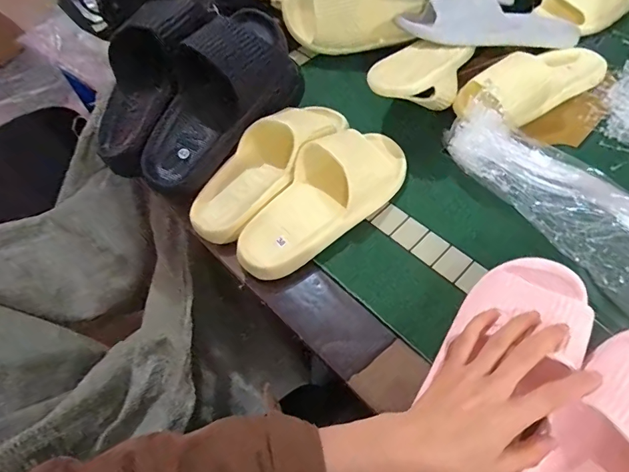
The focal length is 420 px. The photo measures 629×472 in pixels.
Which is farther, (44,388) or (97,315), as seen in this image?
(97,315)

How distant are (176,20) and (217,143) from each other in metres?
0.19

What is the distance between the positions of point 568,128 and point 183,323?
2.009ft

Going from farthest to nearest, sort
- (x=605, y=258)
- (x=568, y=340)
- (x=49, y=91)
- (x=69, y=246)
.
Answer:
(x=49, y=91) → (x=69, y=246) → (x=605, y=258) → (x=568, y=340)

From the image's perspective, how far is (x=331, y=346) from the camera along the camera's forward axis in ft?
1.41

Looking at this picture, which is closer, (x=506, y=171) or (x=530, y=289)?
(x=530, y=289)

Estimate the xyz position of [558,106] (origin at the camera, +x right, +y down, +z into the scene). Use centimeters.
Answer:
(35.7, -18.9, 58.8)

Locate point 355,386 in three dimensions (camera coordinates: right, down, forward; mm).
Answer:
(40, 146, 407)

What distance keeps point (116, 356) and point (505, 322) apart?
1.726 feet

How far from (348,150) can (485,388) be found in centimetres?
30.5

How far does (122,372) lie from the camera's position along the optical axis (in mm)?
585

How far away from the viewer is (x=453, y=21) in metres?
0.62

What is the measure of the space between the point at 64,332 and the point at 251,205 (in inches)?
17.56

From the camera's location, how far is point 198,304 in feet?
2.61

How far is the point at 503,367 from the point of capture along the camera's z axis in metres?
0.33

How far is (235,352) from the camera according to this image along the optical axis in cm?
87.0

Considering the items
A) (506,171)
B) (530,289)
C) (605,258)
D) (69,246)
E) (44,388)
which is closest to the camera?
(530,289)

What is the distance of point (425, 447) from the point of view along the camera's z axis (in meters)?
0.31

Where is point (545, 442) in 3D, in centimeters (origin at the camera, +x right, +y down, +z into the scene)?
(18.4, 16.4, 32.0)

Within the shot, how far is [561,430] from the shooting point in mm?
338

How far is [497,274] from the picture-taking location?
42.1 centimetres

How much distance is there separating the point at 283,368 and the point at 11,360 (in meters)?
0.47

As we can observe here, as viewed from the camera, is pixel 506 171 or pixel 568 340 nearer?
pixel 568 340
